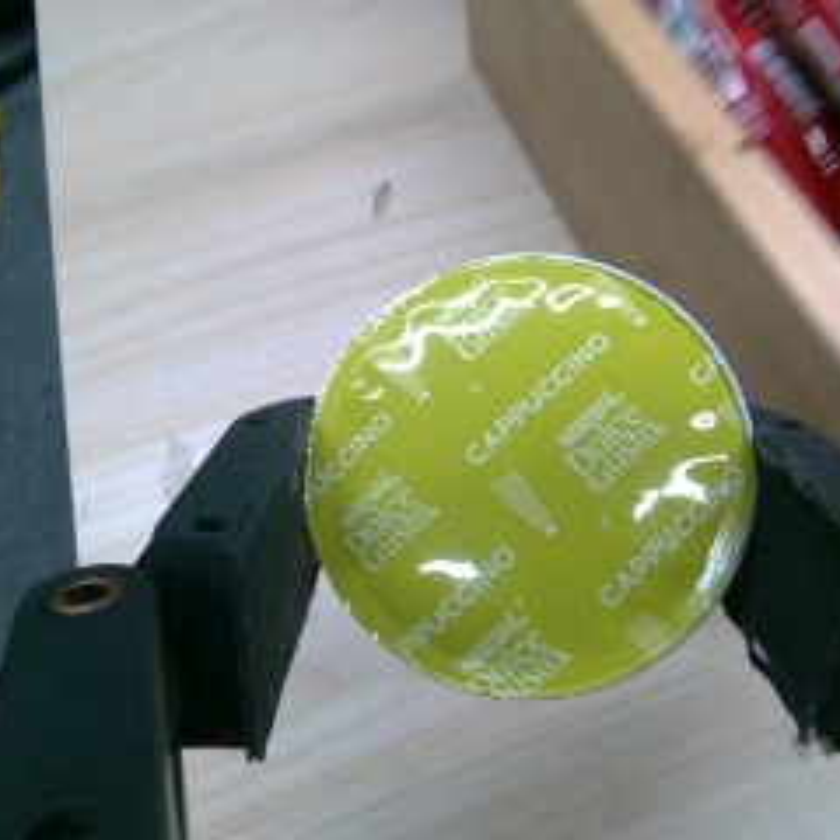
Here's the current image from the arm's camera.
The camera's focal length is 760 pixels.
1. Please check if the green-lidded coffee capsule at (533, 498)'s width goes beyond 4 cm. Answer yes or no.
Yes.
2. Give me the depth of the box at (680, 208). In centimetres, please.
Roughly 16.0 cm.
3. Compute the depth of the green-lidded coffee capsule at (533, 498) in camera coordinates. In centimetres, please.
Roughly 8.5 cm.
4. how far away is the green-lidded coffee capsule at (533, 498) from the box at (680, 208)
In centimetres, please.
Roughly 10.0 cm.
